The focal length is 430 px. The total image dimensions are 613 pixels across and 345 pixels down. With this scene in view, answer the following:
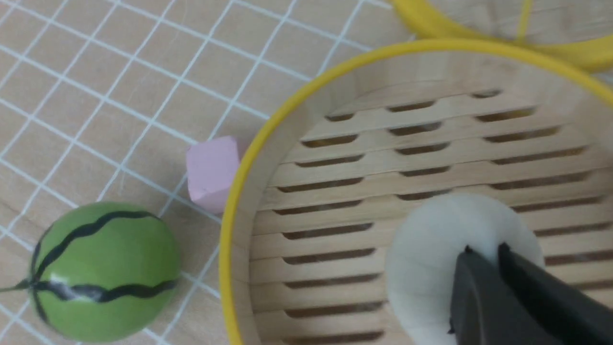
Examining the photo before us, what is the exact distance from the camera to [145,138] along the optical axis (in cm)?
32.3

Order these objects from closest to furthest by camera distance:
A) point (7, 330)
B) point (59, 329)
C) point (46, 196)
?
1. point (59, 329)
2. point (7, 330)
3. point (46, 196)

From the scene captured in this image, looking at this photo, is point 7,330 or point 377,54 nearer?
point 377,54

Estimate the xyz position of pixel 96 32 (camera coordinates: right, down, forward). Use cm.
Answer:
(-18.4, -12.4, 36.7)

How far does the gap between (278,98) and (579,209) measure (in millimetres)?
200

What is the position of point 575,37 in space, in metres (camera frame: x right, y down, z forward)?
(0.160, -0.088, 0.268)

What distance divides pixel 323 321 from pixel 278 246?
0.05 metres

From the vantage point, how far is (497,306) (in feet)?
0.29

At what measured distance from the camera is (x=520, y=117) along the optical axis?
0.807 feet

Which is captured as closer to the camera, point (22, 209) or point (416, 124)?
point (416, 124)

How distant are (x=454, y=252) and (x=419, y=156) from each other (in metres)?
0.14

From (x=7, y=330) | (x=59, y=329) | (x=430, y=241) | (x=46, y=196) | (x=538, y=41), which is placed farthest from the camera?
(x=46, y=196)

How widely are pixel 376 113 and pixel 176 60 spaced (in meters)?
0.17

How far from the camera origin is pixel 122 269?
0.22m

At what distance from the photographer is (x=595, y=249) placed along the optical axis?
0.22 metres

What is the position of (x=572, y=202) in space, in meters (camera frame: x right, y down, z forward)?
(0.134, 0.012, 0.228)

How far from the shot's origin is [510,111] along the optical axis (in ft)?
0.82

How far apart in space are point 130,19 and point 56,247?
0.739 ft

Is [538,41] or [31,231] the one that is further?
[31,231]

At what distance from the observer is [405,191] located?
0.25 meters

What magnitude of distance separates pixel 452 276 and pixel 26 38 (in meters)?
0.42

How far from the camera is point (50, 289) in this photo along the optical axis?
0.21 m

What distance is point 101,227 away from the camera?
226mm
